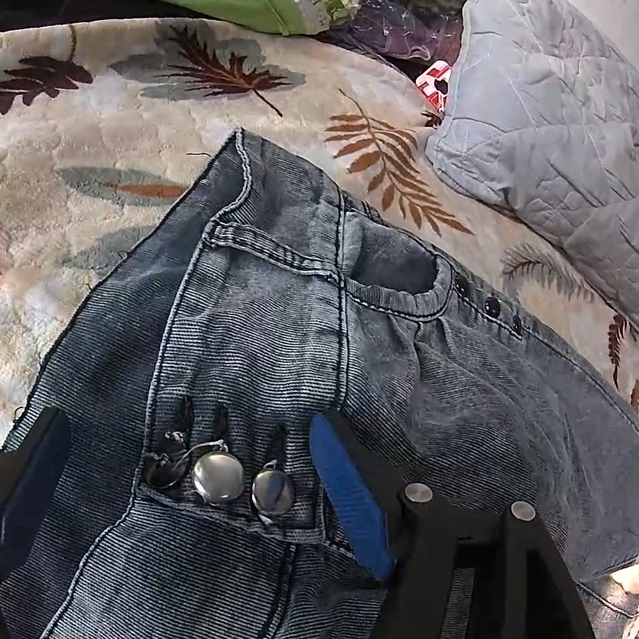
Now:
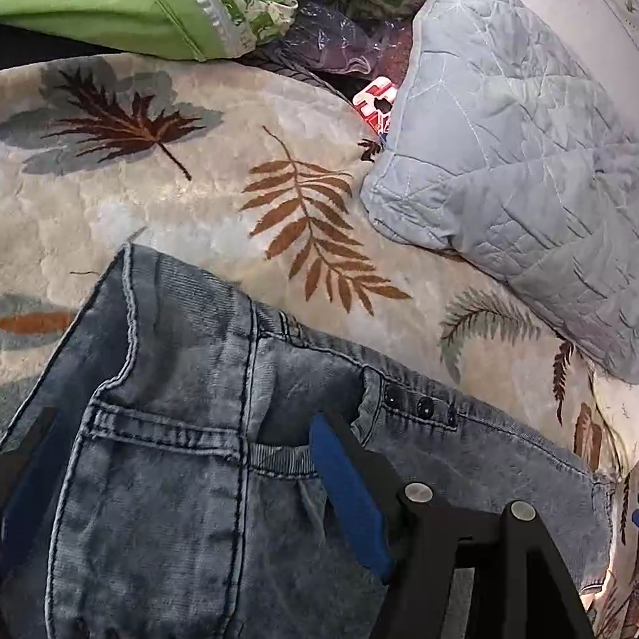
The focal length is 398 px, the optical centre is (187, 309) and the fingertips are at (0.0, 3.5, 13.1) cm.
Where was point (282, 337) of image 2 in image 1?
[365, 215]
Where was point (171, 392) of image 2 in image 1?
[276, 233]
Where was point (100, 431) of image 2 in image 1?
[220, 240]
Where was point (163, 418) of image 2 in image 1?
[273, 239]
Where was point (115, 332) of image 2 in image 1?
[226, 196]
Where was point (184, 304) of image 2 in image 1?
[284, 177]
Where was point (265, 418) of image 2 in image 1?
[356, 263]
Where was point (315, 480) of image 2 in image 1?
[403, 319]
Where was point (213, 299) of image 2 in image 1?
[308, 176]
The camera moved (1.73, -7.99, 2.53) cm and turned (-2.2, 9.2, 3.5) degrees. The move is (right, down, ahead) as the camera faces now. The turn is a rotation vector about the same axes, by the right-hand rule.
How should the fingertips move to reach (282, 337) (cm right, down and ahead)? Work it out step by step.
In image 1: (365, 215)
Lens distortion: too large to triangulate
Depth by eye: about 19.0 cm
Right of the camera: about 4.7 cm
Down from the camera: about 1.4 cm
From the fingertips = (right, down, depth) - fingertips = (4.7, 1.4, 19.0) - (0.0, 3.5, 13.1) = (4.7, -2.1, 5.9) cm
Is that point where the fingertips would close? no
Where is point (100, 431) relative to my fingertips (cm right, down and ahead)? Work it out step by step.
In image 1: (220, 240)
Lens distortion: small
Without the rotation = (220, 240) rotated by (2.2, -9.2, -3.5) degrees = (151, 224)
Shift in y = 224 - 431 = -207 px
Pixels from centre = 224 - 309 = -85 px
Depth = (focal length * move down - pixels from centre * move ahead) / shift = (398 * (-7.99) - (-85) * 2.53) / (-207) = (-3180.02 - (-215.05)) / (-207) = -2964.97 / (-207) = 14.3 cm
Right of the camera: about -3.3 cm
Down from the camera: about 4.6 cm
From the fingertips = (right, down, depth) - fingertips = (-3.3, 4.6, 14.3) - (0.0, 3.5, 13.1) = (-3.3, 1.1, 1.2) cm
Is that point where the fingertips would close? maybe
